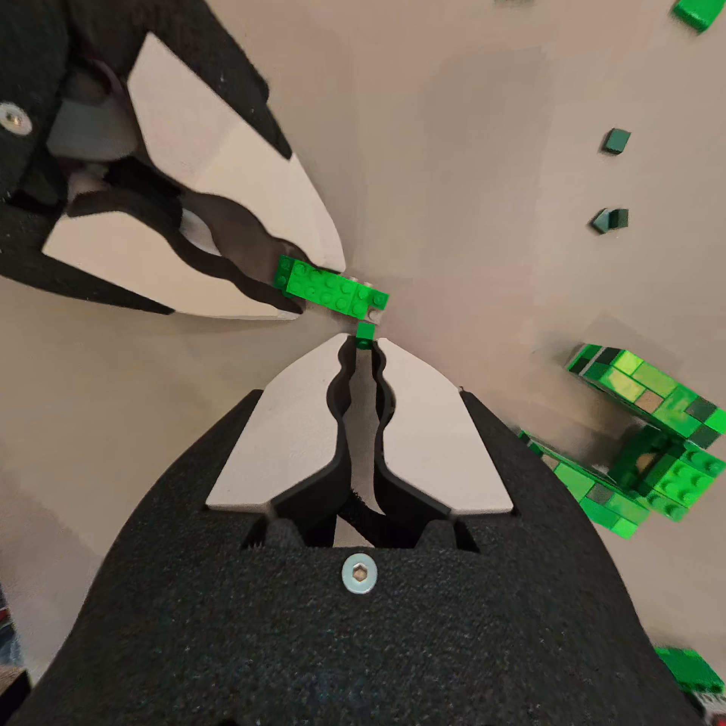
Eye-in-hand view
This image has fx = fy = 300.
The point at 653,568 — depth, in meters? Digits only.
0.172
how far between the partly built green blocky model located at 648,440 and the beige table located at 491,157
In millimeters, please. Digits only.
154
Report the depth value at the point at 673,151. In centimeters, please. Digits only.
13.4
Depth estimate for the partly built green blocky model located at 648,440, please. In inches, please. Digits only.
5.8
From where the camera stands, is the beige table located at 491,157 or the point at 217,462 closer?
point at 217,462
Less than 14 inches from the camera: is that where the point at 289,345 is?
yes
